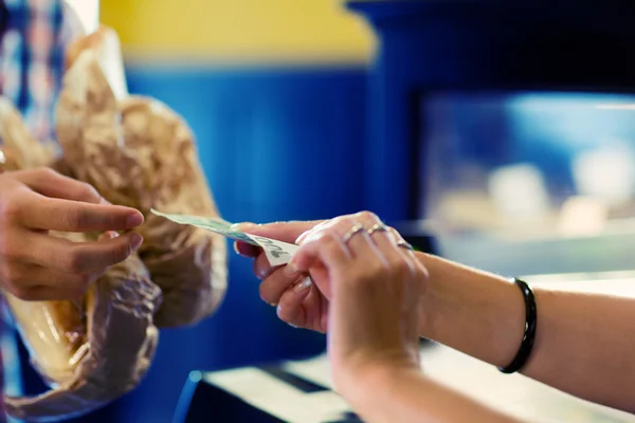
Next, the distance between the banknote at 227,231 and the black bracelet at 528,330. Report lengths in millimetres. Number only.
248

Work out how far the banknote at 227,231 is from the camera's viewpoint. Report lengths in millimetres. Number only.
779

